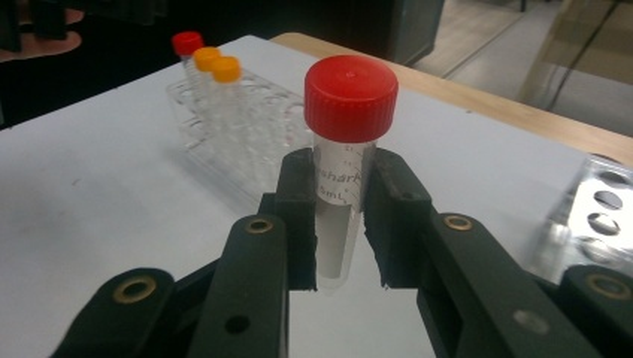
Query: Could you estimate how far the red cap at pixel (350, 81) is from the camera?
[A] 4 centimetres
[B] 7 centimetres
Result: B
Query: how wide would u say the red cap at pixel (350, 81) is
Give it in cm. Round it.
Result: 2 centimetres
